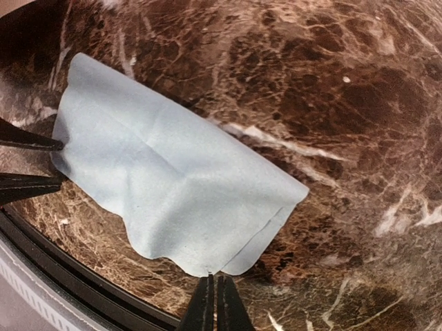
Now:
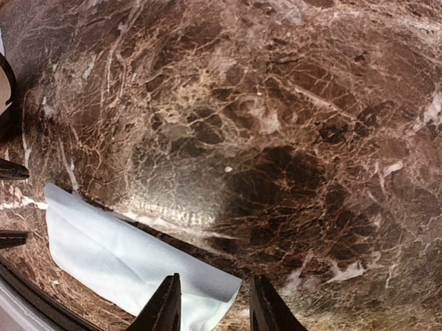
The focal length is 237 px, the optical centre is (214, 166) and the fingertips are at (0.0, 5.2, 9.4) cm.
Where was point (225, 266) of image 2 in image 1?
[323, 195]
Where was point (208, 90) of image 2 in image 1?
[330, 2]
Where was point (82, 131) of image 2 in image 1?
[159, 20]
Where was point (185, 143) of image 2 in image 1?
[302, 45]
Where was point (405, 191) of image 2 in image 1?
out of view
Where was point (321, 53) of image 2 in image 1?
[425, 3]
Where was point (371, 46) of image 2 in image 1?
out of view
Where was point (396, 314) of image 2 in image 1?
out of view
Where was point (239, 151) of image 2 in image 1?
[358, 64]
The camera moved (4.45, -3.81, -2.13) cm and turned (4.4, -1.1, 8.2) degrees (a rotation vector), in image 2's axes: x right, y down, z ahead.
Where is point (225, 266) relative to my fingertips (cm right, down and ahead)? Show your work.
Match in image 1: (323, 195)
Lens distortion: large, but it mostly cancels out here
Corrected for the turn = (323, 195) rotated by (-4.4, 1.1, -8.2) degrees = (334, 197)
Disparity in x = 334 - 225 = 109 px
Pixels from centre = 334 - 214 = 120 px
Depth = (focal length · move right - pixels from centre · move ahead) / disparity = (237 · 4.45 - 120 · (-2.13)) / 109 = (1054.65 - (-255.6)) / 109 = 1310.25 / 109 = 12.0 cm
Right of the camera ≈ 0.6 cm
Down from the camera ≈ 5.4 cm
From the fingertips = (right, down, depth) - fingertips = (0.6, 5.4, 12.0) - (0.0, 5.2, 9.4) = (0.6, 0.2, 2.6) cm
If I closed now, would that point be between the fingertips? no
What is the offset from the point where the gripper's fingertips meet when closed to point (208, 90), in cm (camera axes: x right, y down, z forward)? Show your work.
Match in image 1: (330, 2)
Lens distortion: too large to triangulate
Estimated depth ≈ 10.4 cm
Right of the camera = (x - centre x) · depth / focal length = (208 - 214) · 10.4 / 237 = -0.3 cm
Down from the camera = (y - centre y) · depth / focal length = (90 - 166) · 10.4 / 237 = -3.3 cm
From the fingertips = (right, down, depth) - fingertips = (-0.3, -3.3, 10.4) - (0.0, 5.2, 9.4) = (-0.3, -8.5, 1.0) cm
If I closed now, would that point be between the fingertips? no
